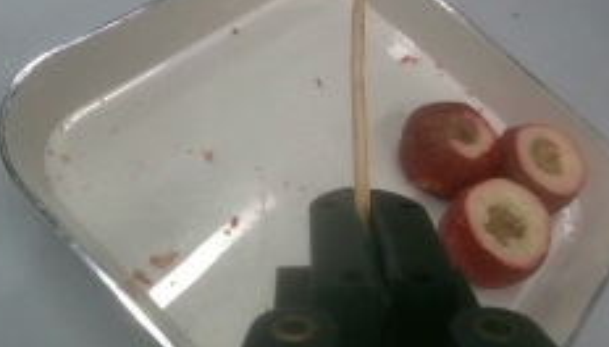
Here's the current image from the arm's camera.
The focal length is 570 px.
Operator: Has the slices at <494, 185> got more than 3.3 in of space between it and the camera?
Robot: yes
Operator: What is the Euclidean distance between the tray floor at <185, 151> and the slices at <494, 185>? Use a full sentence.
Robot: The segment joining the tray floor at <185, 151> and the slices at <494, 185> has a length of 3.5 in.
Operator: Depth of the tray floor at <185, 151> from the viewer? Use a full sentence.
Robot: From the lens, the tray floor at <185, 151> is about 6.5 in away.
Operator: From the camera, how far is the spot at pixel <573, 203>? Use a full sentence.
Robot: The distance from the camera to the spot at pixel <573, 203> comes out to 7.6 in.
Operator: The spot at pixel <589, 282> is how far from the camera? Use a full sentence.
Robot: The camera sees the spot at pixel <589, 282> at a depth of 6.5 in.
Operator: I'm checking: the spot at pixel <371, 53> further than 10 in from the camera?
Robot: no
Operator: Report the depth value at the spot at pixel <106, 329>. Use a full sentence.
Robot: The depth of the spot at pixel <106, 329> is 5.4 in.
